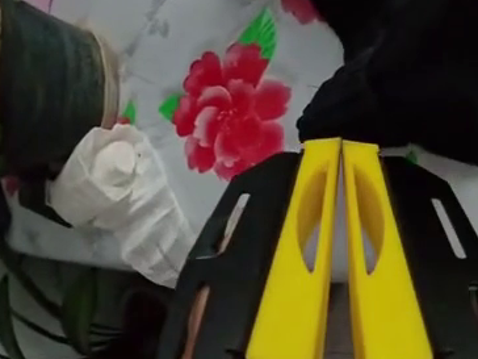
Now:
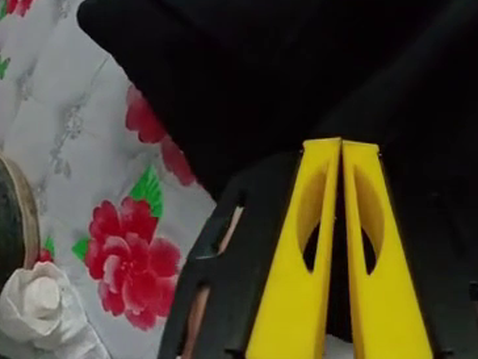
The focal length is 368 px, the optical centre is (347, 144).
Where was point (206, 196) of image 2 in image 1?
[329, 33]
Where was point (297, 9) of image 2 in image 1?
out of view
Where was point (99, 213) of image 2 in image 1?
[197, 66]
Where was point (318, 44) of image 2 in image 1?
out of view
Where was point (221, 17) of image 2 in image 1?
out of view
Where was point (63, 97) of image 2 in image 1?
out of view
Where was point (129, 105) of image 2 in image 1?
out of view
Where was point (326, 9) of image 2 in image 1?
out of view
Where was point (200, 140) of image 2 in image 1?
out of view
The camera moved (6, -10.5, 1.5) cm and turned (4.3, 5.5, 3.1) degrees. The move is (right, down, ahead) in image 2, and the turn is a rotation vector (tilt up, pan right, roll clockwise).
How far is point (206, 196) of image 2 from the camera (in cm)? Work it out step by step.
In image 1: (329, 33)
Lens distortion: too large to triangulate
Estimated depth ≈ 26.7 cm
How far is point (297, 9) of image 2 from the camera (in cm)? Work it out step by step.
In image 1: out of view, so can't triangulate
Estimated depth ≈ 17.8 cm
